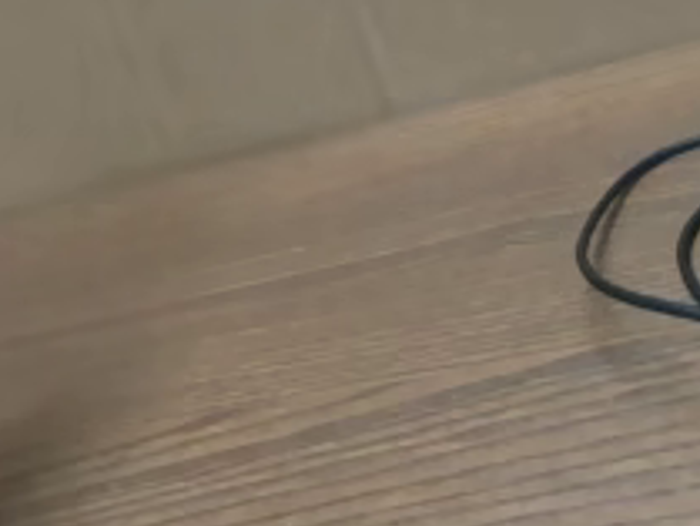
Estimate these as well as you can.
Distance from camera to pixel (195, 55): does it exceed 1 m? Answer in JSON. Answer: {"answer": false}
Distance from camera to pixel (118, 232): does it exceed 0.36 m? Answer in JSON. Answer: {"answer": true}
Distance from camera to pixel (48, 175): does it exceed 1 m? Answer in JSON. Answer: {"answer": false}
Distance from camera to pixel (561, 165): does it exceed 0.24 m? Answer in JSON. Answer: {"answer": true}
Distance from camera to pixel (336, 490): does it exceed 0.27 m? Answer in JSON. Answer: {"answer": true}
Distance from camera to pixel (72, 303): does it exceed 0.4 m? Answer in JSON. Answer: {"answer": true}
